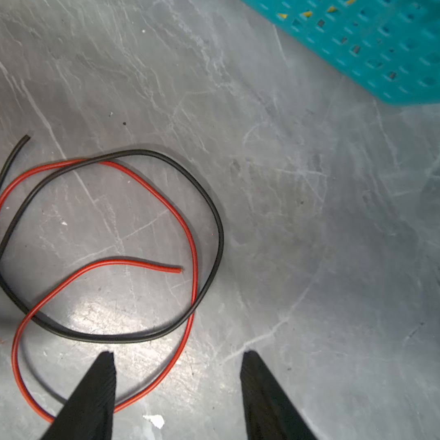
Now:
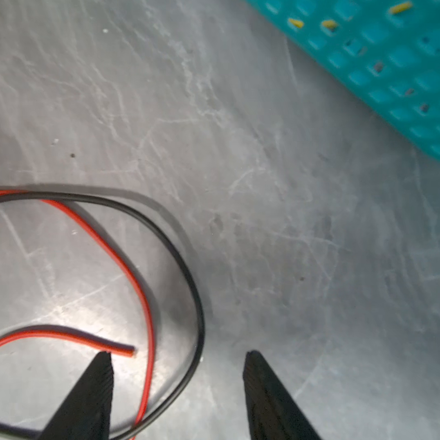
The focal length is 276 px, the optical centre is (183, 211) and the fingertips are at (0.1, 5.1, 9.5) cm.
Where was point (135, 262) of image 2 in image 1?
[175, 200]
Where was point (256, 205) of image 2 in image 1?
[263, 150]
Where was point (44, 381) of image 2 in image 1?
[112, 297]
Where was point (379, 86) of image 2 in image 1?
[342, 52]
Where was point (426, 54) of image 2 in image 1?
[364, 21]
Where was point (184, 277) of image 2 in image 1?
[213, 208]
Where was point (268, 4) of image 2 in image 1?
[262, 3]
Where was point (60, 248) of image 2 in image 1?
[118, 194]
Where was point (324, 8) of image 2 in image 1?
[301, 1]
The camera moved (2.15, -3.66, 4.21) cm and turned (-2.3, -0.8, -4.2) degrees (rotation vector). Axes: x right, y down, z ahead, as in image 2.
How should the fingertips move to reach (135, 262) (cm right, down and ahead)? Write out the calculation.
In image 1: (175, 200)
Lens distortion: small
Corrected for the turn = (175, 200) rotated by (2.3, 0.8, 4.2) degrees = (180, 188)
Shift in y = 188 - 262 = -74 px
Pixels from centre = 188 - 211 = -23 px
Depth = (focal length * move down - pixels from centre * move ahead) / shift = (276 * (-3.66) - (-23) * 4.21) / (-74) = (-1010.16 - (-96.83)) / (-74) = -913.33 / (-74) = 12.3 cm
Right of the camera: about -2.2 cm
Down from the camera: about 2.1 cm
Offset = (right, down, depth) - fingertips = (-2.2, 2.1, 12.3) - (0.1, 5.1, 9.5) = (-2.3, -3.0, 2.8) cm
Between the fingers? no
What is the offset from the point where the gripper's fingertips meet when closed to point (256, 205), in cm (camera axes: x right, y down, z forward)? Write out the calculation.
In image 1: (263, 150)
Lens distortion: small, but non-square pixels can throw off triangulation
Estimated depth: about 13.0 cm
Right of the camera = (x - centre x) * depth / focal length = (256 - 183) * 13.0 / 276 = 3.4 cm
Down from the camera = (y - centre y) * depth / focal length = (205 - 211) * 13.0 / 276 = -0.3 cm
Offset = (right, down, depth) - fingertips = (3.4, -0.3, 13.0) - (0.1, 5.1, 9.5) = (3.3, -5.4, 3.5) cm
Between the fingers? no
